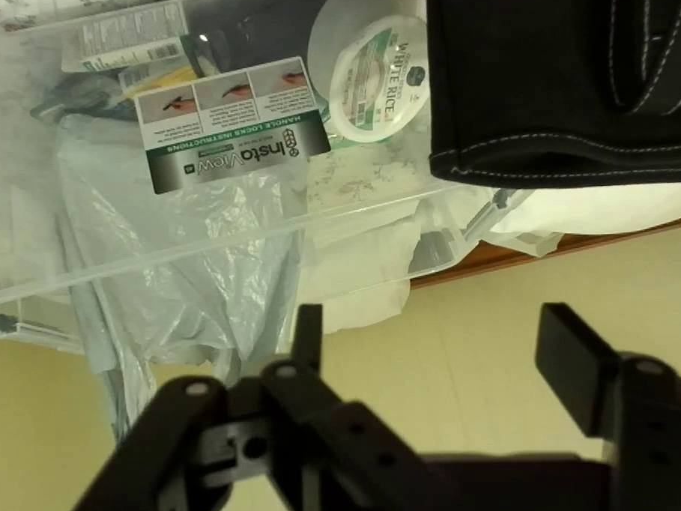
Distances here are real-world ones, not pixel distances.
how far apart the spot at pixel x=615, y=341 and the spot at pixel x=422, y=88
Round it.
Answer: Approximately 117 centimeters
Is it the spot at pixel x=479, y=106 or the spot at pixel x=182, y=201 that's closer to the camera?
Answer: The spot at pixel x=479, y=106
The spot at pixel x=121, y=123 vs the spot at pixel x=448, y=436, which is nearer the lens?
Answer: The spot at pixel x=121, y=123
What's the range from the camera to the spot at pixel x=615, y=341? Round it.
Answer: Approximately 149 centimeters
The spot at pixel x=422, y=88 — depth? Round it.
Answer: Approximately 61 centimeters
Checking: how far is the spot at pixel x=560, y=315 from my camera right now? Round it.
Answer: Approximately 15 centimeters
